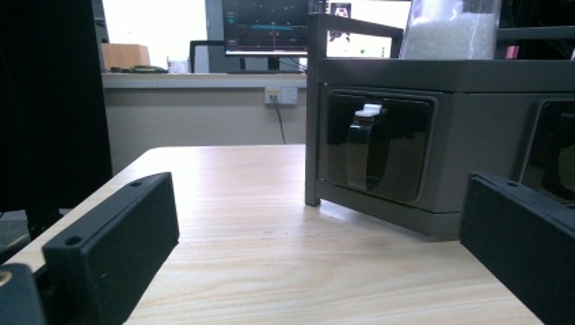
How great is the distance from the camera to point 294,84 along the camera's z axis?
1.55m

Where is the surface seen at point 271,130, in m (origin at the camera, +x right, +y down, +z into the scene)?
(-0.085, -0.178, 1.617)

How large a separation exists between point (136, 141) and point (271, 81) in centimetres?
77.7

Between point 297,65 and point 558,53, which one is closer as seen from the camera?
point 558,53

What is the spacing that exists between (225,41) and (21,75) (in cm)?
99.4

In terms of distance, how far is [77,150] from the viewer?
116.3 cm

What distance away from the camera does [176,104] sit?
59.70 inches

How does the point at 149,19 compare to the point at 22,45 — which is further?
the point at 149,19

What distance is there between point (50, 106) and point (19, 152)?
0.655 feet

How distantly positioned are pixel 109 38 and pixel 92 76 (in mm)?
3015

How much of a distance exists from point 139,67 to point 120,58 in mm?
2209

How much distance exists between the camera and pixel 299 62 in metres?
1.92

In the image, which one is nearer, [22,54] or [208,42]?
[22,54]

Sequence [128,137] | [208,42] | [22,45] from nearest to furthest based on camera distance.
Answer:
[22,45]
[128,137]
[208,42]

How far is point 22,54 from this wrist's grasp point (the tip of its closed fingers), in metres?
1.41

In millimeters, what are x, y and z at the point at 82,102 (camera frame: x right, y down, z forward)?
(-805, -239, 1148)

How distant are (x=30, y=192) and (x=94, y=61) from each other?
545mm

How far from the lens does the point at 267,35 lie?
1.76m

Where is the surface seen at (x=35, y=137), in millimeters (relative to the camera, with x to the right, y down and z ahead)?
(-955, -98, 1111)

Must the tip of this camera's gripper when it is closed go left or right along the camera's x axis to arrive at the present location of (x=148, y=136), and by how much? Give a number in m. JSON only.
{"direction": "left", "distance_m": 0.739}

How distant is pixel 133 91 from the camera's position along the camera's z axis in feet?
4.82

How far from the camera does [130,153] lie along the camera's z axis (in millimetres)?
1559

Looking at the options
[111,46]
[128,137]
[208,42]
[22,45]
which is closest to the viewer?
[22,45]

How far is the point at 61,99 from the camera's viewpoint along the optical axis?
112.2 centimetres

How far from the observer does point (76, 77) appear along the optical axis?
113.2 cm

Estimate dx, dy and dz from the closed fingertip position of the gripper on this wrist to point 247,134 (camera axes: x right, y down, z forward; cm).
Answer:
(-22.7, -16.2, 149.6)
